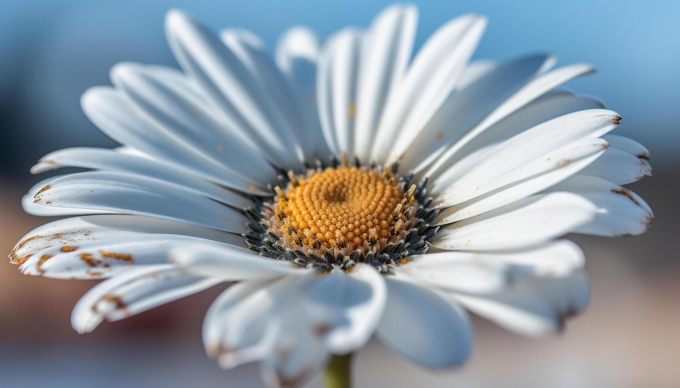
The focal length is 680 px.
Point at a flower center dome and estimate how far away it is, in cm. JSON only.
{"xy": [343, 218], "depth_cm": 5.9}
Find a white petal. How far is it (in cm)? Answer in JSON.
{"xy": [140, 169], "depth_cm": 6.0}
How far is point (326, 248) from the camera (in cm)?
5.7
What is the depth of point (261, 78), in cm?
7.0
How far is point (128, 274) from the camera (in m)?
0.04
